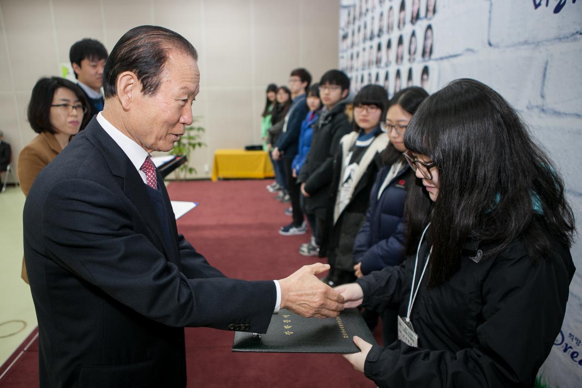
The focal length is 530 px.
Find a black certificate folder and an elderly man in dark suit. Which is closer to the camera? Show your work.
Black certificate folder: pixel (307, 334), depth ≈ 127.3 cm
Elderly man in dark suit: pixel (134, 238), depth ≈ 104.3 cm
Comparison: 104.3 < 127.3
Closer to the camera: elderly man in dark suit
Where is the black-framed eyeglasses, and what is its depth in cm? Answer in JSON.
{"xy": [70, 107], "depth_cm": 204.8}
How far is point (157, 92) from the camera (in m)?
1.112
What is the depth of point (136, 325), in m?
1.152
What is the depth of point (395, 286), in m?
1.433
